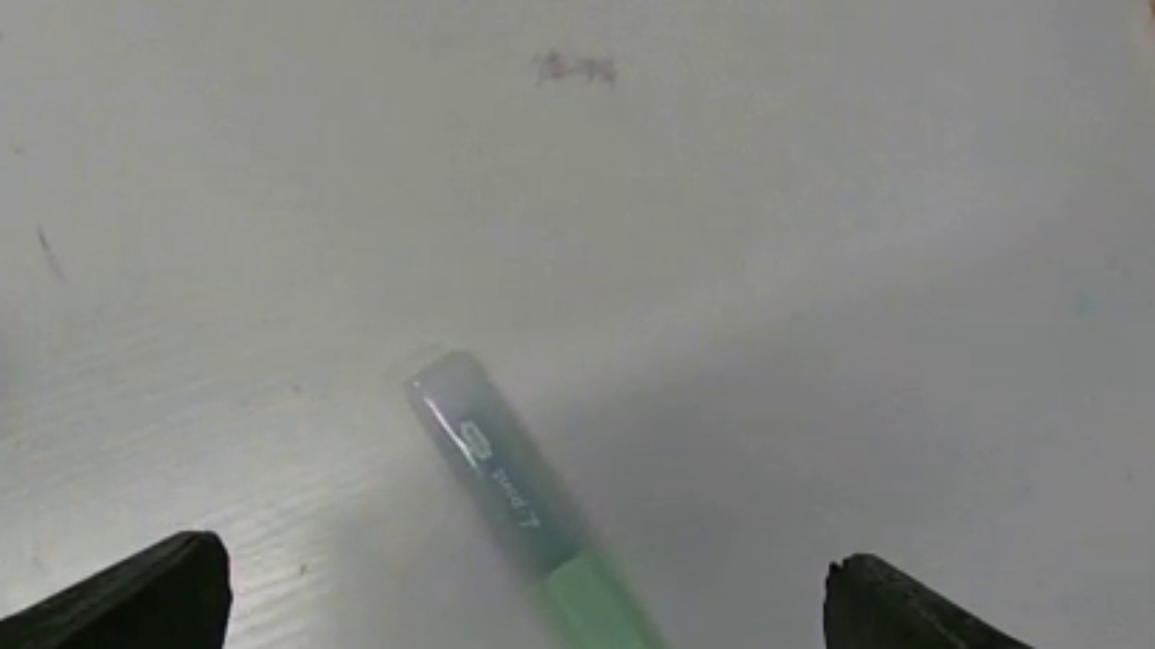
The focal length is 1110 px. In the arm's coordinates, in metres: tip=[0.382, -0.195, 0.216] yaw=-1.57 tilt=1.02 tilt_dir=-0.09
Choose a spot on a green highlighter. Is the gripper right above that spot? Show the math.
Green highlighter: at (538, 526)
Going straight down, the gripper lands at: (465, 578)
Error right in the picture ≈ 0.021 m
Error up in the picture ≈ 0.016 m
Picture right, in the arm's axes = (cos(yaw), sin(yaw)) = (cos(-1.57), sin(-1.57)) = (0.001, -1.000)
Picture up, in the arm's axes = (-sin(yaw), cos(yaw)) = (1.000, 0.001)
Move = error right × picture right + error up × picture up = 0.021 × (0.001, -1.000) + 0.016 × (1.000, 0.001) = (0.016, -0.021) m
Goal = tip + move = (0.382, -0.195) + (0.016, -0.021) = (0.398, -0.216) m
Distance to move = √(0.016² + (-0.021)²) = 0.026 m
Lined up (within 0.02 m)? 0.026 ≥ 0.02, so no
